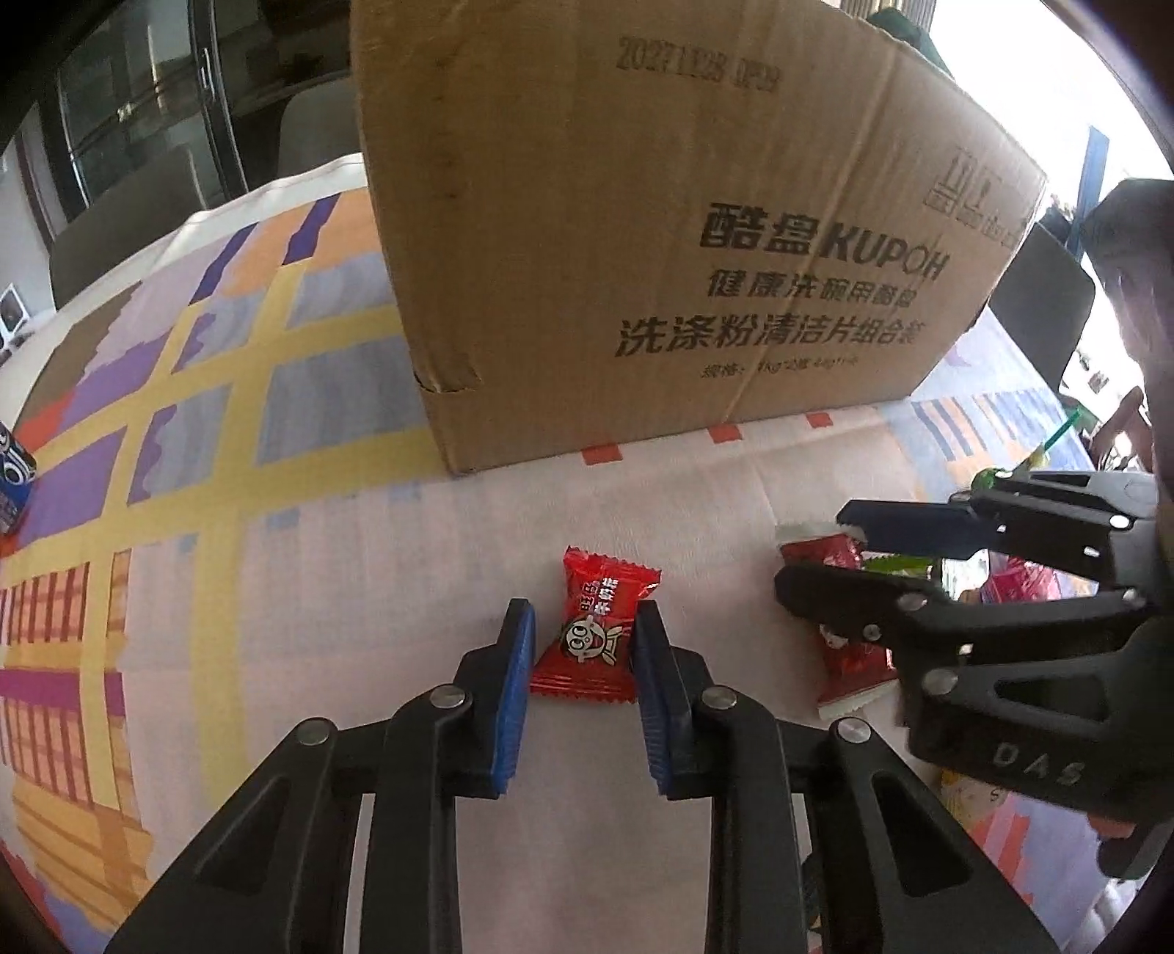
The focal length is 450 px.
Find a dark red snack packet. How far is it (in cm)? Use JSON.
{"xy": [585, 664], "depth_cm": 11.2}
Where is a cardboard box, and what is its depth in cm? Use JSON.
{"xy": [650, 216], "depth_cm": 7.8}
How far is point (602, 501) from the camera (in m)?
0.148
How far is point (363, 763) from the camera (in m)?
0.062
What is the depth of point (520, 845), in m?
0.093
